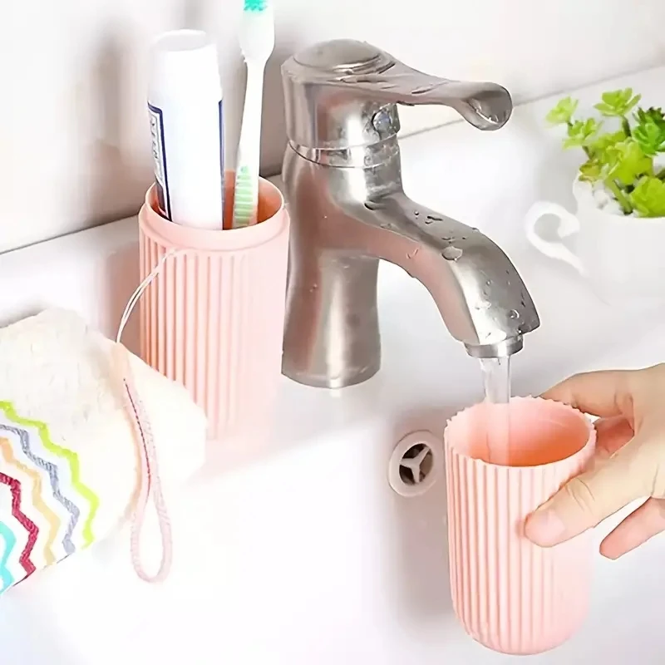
depth of the surface at (419, 233) - 29.4 inches
the surface at (113, 470) z distance from camera - 27.3 inches
the white toothpaste tube cap camera distance - 27.6 inches
range the white toothpaste tube cap at (184, 66) to the faucet lever handle at (384, 84) - 3.7 inches
Distance (the surface at (351, 89), the toothbrush handle at (250, 145)) - 2.1 inches
3D dist the surface at (113, 470) to the surface at (419, 233) - 7.0 inches
